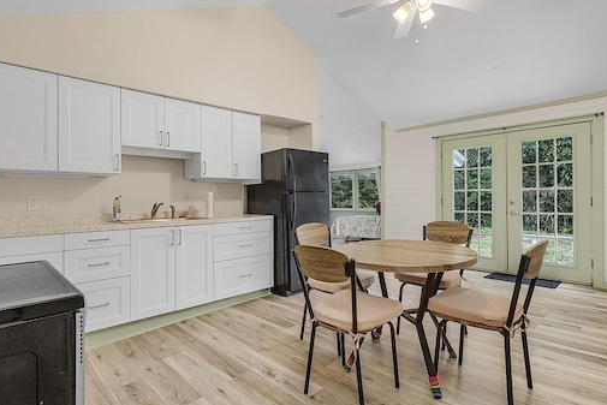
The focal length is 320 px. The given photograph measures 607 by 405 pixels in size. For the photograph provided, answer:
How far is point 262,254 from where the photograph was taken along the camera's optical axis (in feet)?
12.3

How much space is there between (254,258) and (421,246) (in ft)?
6.24

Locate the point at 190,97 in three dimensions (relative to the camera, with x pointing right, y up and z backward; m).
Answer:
(-1.15, 1.05, -3.27)

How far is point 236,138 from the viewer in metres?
3.70

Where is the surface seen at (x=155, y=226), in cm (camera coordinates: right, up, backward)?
(-130, -21, -281)

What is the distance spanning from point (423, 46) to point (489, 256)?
320cm

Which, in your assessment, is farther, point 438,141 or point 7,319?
point 438,141

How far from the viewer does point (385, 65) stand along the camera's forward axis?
4.53 meters

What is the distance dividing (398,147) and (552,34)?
2.79 metres

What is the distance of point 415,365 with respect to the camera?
2.20 metres

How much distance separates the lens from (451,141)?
5.37m

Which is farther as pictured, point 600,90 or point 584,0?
point 600,90

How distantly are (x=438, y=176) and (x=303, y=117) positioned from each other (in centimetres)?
259

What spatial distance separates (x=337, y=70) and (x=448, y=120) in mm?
2020

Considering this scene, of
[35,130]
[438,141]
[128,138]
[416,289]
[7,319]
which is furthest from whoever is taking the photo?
[438,141]

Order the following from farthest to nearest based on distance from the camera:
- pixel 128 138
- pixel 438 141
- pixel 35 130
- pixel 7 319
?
pixel 438 141
pixel 128 138
pixel 35 130
pixel 7 319

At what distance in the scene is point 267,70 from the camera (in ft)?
13.1

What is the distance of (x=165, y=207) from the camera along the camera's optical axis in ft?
11.3

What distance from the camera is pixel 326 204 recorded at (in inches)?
164

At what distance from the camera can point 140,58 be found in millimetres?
2951

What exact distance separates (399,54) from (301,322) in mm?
3498

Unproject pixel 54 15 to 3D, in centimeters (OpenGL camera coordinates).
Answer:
(-194, 145, -250)

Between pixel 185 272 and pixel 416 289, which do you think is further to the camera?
pixel 416 289
